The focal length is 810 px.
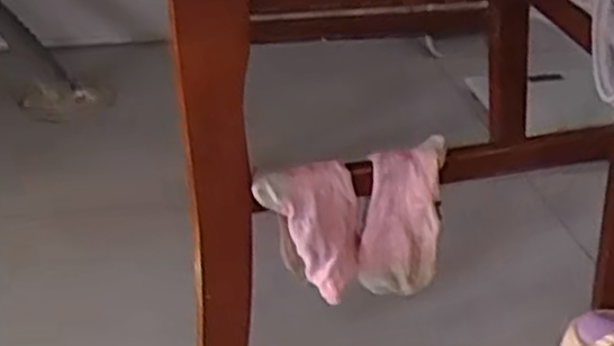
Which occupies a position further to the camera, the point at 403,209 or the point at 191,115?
the point at 403,209

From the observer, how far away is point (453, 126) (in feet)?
4.671

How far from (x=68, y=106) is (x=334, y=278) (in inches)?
28.72

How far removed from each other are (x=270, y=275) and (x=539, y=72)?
62.5 cm

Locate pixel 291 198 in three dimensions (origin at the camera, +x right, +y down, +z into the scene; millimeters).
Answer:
(-11, 19, 624)

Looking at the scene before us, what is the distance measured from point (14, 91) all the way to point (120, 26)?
0.311m

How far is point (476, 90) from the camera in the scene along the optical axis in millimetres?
1264

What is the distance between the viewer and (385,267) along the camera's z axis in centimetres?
67.7

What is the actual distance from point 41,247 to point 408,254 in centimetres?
46.2

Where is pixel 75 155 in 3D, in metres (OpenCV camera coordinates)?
(-0.288, -0.021, 1.040)

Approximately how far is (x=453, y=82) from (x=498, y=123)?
39.7 cm

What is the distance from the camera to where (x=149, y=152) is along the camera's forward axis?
1032 millimetres

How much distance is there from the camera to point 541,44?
1.256 meters

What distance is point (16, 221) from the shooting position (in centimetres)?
95.8

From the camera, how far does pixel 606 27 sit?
1.939 feet

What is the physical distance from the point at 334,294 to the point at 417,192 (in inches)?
4.17

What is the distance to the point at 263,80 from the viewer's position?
1267 millimetres

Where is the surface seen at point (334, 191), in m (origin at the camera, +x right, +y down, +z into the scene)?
(0.022, 0.015, 0.632)

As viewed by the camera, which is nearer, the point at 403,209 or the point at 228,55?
the point at 228,55

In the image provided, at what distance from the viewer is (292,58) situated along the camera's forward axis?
1.255 m
